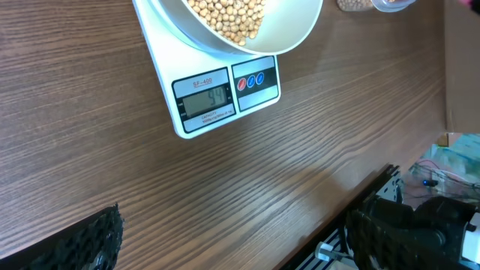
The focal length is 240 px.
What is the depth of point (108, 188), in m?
0.227
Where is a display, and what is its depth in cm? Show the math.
Position in the image: (208, 100)
Edges: (202, 91), (209, 110)
Apparent size = √((209 - 202)² + (110 - 91)²) = 20 px
Physical size ≈ 2.1 cm
Distance = focal length · physical size / apparent size = 240 · 2.1 / 20 = 25.2 cm
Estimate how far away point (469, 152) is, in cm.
204.6
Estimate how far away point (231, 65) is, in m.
0.270
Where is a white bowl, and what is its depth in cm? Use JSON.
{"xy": [290, 17], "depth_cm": 24.2}
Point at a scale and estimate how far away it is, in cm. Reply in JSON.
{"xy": [220, 85], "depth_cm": 26.7}
